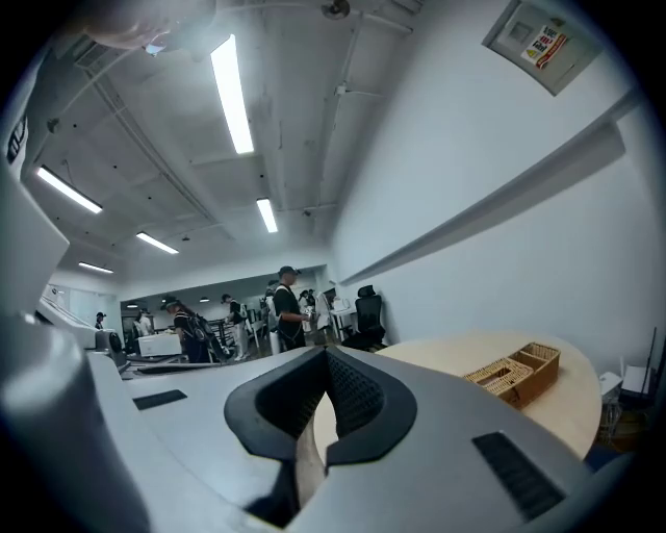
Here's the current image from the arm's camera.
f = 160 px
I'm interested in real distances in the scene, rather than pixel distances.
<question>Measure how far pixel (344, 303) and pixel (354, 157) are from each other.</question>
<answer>About 2.96 meters</answer>
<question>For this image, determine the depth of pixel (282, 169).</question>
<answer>About 2.36 meters</answer>
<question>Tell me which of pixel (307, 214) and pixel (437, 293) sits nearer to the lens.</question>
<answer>Pixel (437, 293)</answer>
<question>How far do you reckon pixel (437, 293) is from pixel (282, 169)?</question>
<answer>About 2.84 meters</answer>
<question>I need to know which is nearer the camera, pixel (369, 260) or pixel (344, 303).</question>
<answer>Pixel (369, 260)</answer>
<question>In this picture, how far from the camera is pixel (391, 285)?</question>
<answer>About 2.12 meters</answer>
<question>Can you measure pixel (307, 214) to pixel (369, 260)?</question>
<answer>About 1.67 meters</answer>
